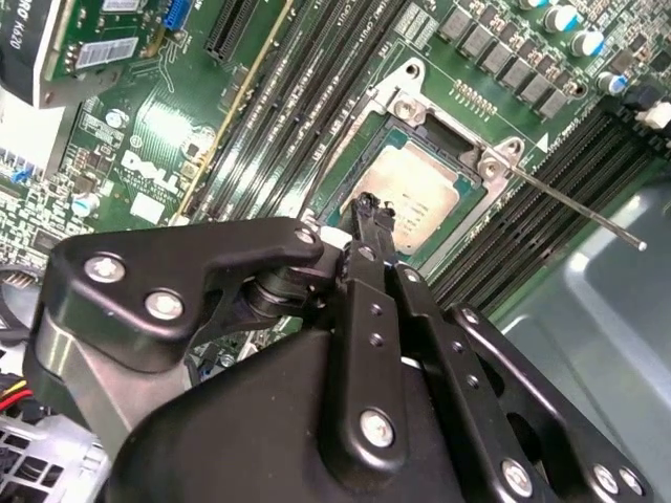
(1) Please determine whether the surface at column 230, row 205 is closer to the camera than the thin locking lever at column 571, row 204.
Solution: No.
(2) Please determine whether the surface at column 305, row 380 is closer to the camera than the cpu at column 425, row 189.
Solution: Yes.
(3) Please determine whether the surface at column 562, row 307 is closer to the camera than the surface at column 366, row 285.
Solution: No.
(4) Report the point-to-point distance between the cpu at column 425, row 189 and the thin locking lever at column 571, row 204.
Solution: Straight line: 5.9 cm.
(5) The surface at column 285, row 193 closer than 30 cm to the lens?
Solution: Yes.
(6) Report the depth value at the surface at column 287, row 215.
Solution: The depth is 19.3 cm.
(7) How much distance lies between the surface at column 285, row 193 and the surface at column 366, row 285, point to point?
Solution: It comes to 9.7 cm.
